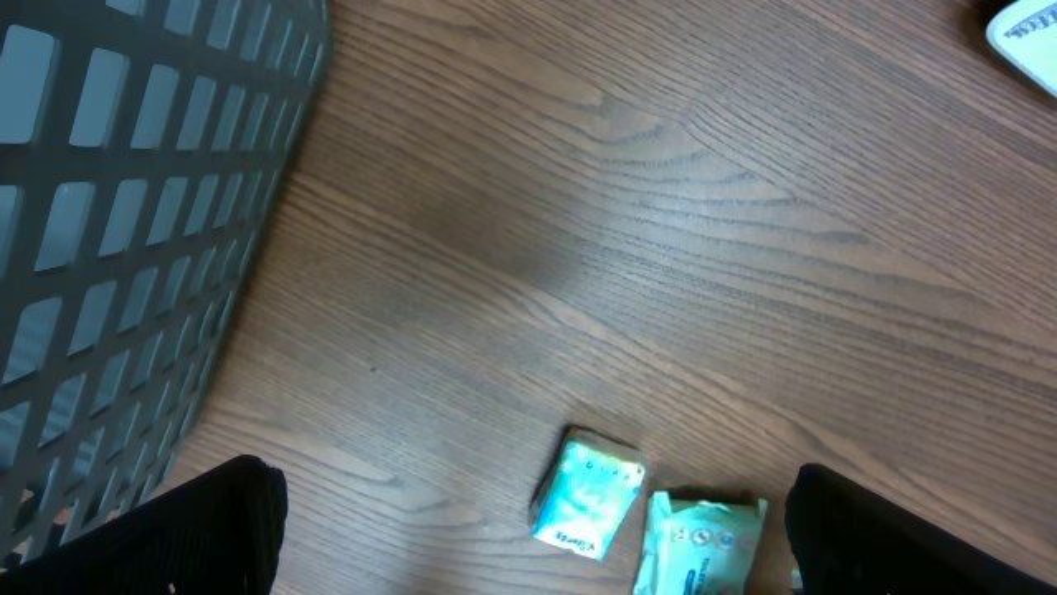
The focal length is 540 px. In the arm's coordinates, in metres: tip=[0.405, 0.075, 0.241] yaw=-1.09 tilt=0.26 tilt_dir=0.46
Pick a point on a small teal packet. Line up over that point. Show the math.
Small teal packet: at (702, 534)
Spot straight below the gripper: (527, 275)
Error right in the image ~ 0.118 m
Error up in the image ~ -0.170 m
Image right, in the arm's axes = (cos(yaw), sin(yaw)) = (cos(-1.09), sin(-1.09)) = (0.462, -0.887)
Image up, in the arm's axes = (-sin(yaw), cos(yaw)) = (0.887, 0.462)
Move = error right * image right + error up * image up = 0.118 * (0.462, -0.887) + (-0.170) * (0.887, 0.462) = (-0.096, -0.183) m
Goal = tip + move = (0.405, 0.075) + (-0.096, -0.183) = (0.309, -0.108) m
Length of the move = sqrt((-0.096)**2 + (-0.183)**2) = 0.207 m
Lined up before moving (within 0.02 m)? 0.207 >= 0.02, so no
